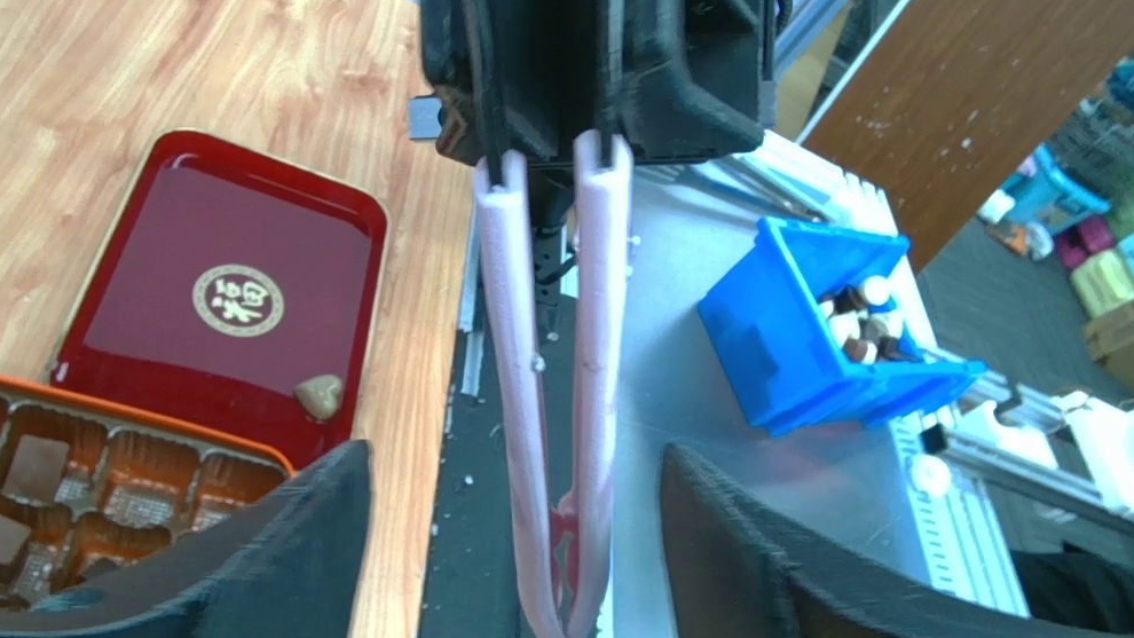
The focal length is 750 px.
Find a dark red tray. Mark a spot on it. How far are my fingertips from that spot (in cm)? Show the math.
Where the fingertips would meet: at (514, 468), depth ~ 14.9 cm
Dark red tray: at (225, 306), depth ~ 47.3 cm
Forward = object depth - fingertip depth = 47.3 - 14.9 = 32.4 cm
Right of the fingertips ~ -18.6 cm
Down from the fingertips ~ -6.1 cm
Total distance = sqrt(forward**2 + right**2 + down**2) = sqrt(32.4**2 + (-18.6)**2 + (-6.1)**2) = 37.9 cm
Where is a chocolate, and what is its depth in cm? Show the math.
Pixel: (41, 455)
Opposite edges: (29, 499), (42, 437)
Size in pixels = sqrt((42 - 29)**2 + (499 - 437)**2) = 63 px
Actual size ~ 2.9 cm
Distance from the camera = focal length * actual size / size in pixels = 750 * 2.9 / 63 = 34.5 cm
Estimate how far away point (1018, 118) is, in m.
2.232
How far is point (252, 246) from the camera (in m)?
0.507
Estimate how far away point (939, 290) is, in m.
2.779
